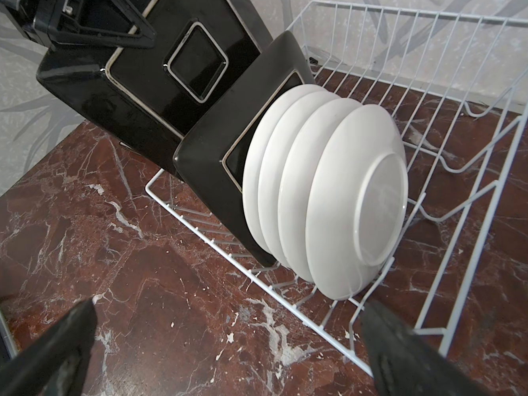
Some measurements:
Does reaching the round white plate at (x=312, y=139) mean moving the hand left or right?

Right

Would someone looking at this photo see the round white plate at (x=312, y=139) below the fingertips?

No

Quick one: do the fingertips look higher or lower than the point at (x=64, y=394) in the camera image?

Higher

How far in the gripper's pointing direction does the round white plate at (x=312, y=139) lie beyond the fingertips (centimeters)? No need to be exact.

Roughly 17 cm

